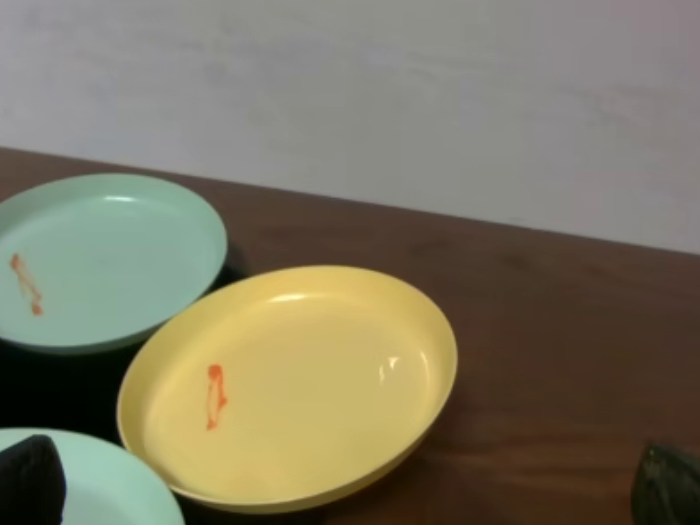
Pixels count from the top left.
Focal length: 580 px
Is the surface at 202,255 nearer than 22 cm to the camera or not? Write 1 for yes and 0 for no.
0

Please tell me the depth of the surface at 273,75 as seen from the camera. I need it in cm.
57.6 cm

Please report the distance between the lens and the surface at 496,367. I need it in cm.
39.5 cm

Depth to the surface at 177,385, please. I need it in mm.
323 mm

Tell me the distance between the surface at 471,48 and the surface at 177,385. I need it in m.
0.402 m

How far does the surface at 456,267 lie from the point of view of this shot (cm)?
51.4 cm

